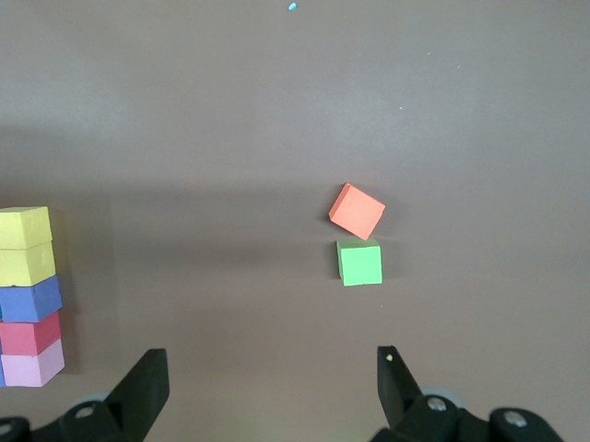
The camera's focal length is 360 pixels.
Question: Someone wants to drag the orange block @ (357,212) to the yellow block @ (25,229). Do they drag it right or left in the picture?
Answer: left

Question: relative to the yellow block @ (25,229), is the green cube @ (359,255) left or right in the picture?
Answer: right

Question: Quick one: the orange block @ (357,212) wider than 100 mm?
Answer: no

